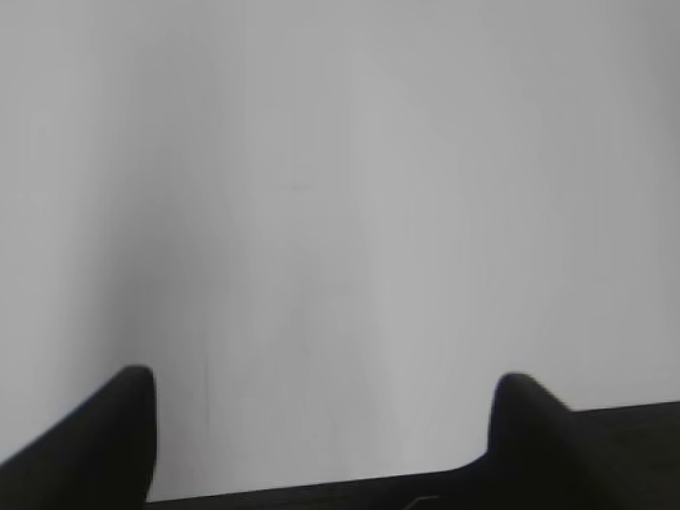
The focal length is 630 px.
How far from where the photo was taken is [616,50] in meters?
0.43

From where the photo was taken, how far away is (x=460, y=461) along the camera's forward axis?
35.9cm

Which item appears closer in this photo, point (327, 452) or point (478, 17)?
point (327, 452)

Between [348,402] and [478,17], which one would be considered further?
[478,17]

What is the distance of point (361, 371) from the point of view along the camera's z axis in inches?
14.58

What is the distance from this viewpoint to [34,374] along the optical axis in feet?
1.19

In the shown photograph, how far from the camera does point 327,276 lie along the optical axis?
15.15 inches

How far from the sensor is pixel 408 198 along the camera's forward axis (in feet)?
1.32

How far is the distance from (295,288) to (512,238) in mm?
138

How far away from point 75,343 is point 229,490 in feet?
0.40

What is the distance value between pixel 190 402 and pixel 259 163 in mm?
153

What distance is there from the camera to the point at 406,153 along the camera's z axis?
0.41 meters

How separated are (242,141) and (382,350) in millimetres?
160

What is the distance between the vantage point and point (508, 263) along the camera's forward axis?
0.39 m

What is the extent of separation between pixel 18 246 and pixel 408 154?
0.818ft

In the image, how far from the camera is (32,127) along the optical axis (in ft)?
1.33

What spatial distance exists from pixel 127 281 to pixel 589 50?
34.0 cm

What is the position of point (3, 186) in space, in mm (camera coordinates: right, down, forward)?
(-212, -43, 393)

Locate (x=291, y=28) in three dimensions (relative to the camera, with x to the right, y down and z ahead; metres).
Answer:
(-0.034, -0.156, 0.431)

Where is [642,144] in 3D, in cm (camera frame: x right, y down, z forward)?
(19.4, -7.2, 41.6)
